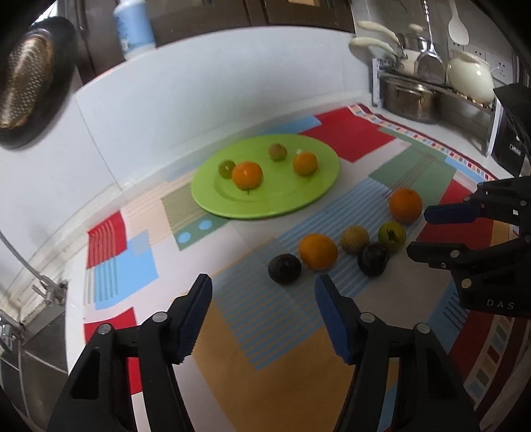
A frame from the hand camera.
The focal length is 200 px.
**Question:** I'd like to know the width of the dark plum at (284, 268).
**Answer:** 2.8 cm wide.

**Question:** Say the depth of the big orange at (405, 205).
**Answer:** Approximately 17.4 cm.

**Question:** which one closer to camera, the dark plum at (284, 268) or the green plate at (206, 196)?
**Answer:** The dark plum is nearer the lens.

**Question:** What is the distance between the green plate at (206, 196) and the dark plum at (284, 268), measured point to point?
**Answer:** Somewhere around 15.4 cm.

